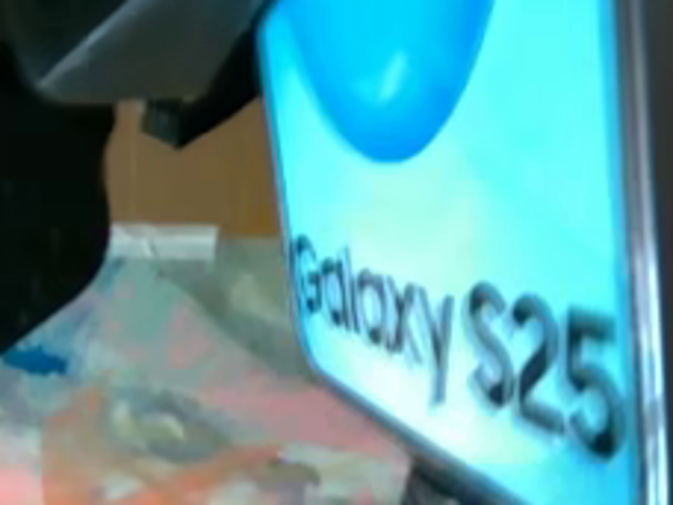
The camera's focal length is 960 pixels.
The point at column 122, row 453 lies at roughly 111.1 cm from the camera.
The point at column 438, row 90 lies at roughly 6.8 cm from the camera.
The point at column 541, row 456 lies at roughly 6.4 cm from the camera.
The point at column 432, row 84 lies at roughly 6.8 cm from the camera.
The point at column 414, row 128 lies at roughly 7.1 cm from the camera.
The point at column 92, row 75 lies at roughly 10.6 cm from the camera.
